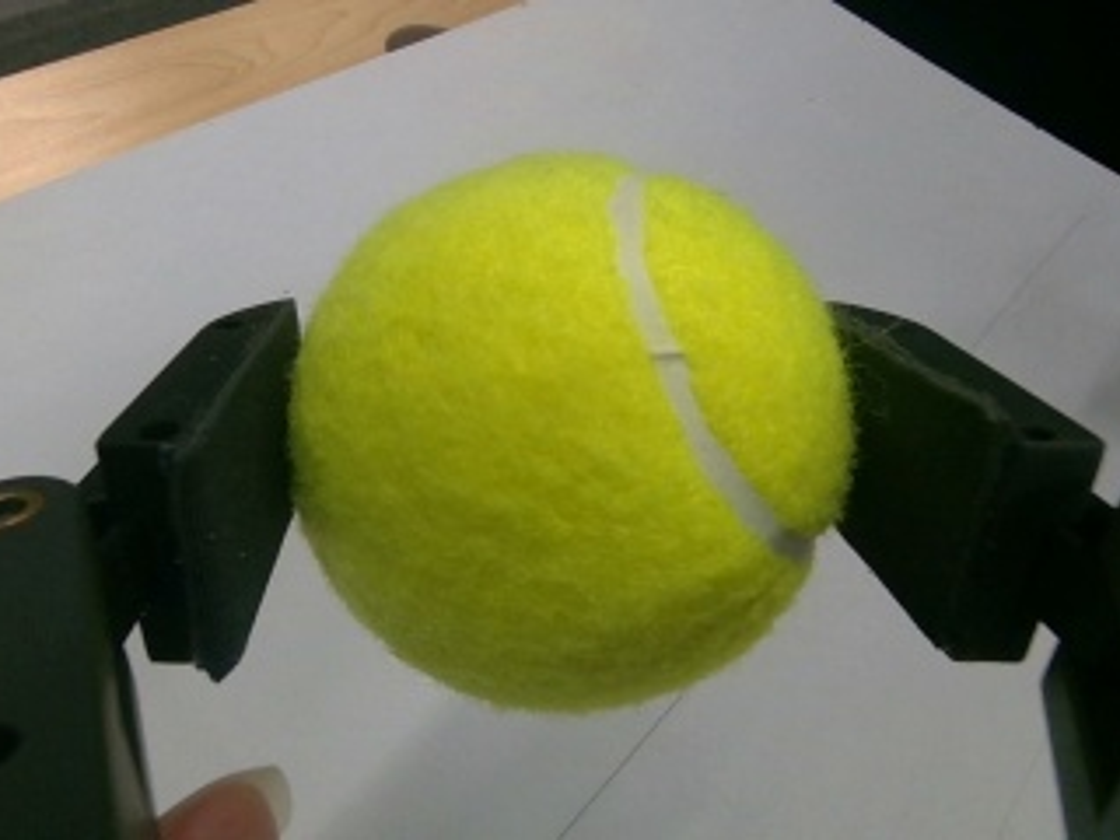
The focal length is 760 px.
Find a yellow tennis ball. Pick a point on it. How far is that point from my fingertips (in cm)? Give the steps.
Where the fingertips would meet: at (541, 387), depth ≈ 10.8 cm
Yellow tennis ball: at (572, 425), depth ≈ 6.0 cm
Ahead = object depth − fingertip depth = 6.0 − 10.8 = -4.8 cm
Right of the fingertips ≈ 0.0 cm
Down from the fingertips ≈ 0.5 cm
Straight-line distance = √(ahead² + right² + down²) = √((-4.8)² + 0.0² + 0.5²) = 4.8 cm
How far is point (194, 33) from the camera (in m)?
0.404
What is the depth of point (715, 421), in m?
0.061
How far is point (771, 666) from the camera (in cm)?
24.1
